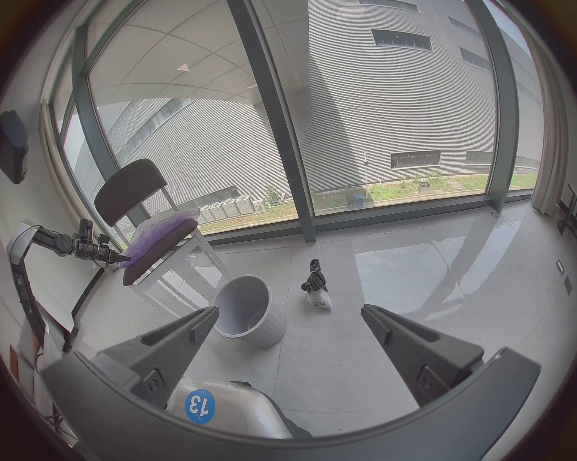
i need the depth for pixel x=279, y=206
In centimeters, please. Return JSON.
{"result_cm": 96.2}

Is pixel x=343, y=155 more remote from the camera than pixel x=316, y=332? Return JSON.
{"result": true}

Roughly how far is pixel x=358, y=131 from pixel x=279, y=206 in the actual scene (centimeters)? Return JSON.
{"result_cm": 61.0}

Length of the straight line joining pixel x=316, y=332 and pixel x=300, y=321 (centimeters)? Return JSON.
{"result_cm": 8.0}

